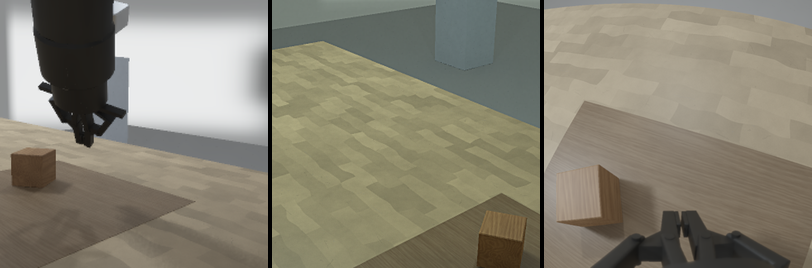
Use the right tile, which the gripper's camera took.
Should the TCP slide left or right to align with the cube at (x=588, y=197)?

To line up with the cube at (x=588, y=197), the gripper must shift left.

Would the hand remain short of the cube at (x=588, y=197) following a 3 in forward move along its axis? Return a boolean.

false

